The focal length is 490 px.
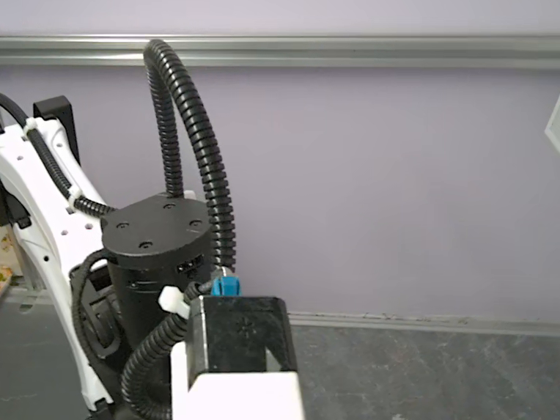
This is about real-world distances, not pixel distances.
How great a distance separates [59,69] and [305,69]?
31.5 centimetres

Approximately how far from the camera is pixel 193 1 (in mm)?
595

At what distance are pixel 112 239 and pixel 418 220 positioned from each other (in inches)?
22.53

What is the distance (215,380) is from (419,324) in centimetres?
69.4

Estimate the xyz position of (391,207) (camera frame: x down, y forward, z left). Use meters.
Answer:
(-0.001, 0.730, -0.151)

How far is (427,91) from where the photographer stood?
65.2 cm

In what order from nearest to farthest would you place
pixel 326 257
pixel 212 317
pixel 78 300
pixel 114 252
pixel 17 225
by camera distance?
1. pixel 212 317
2. pixel 114 252
3. pixel 78 300
4. pixel 17 225
5. pixel 326 257

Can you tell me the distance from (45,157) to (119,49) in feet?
0.861

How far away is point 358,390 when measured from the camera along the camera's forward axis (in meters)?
0.685

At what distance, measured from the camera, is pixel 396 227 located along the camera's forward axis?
0.746 m

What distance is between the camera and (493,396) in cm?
69.2

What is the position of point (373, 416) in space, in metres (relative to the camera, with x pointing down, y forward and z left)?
(0.255, 0.652, -0.119)

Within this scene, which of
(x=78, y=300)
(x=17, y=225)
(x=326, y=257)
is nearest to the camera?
(x=78, y=300)

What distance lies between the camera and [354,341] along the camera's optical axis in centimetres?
75.7

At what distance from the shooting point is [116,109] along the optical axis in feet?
2.145

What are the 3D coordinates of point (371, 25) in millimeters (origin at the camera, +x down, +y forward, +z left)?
(-197, 615, -101)

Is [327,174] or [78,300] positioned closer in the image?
[78,300]

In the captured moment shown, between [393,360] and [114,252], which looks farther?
[393,360]

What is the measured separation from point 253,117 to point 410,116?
0.198 metres

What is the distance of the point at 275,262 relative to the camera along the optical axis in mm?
775

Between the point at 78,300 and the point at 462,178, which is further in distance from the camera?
the point at 462,178

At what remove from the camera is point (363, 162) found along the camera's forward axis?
695mm

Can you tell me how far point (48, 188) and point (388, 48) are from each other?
415 mm
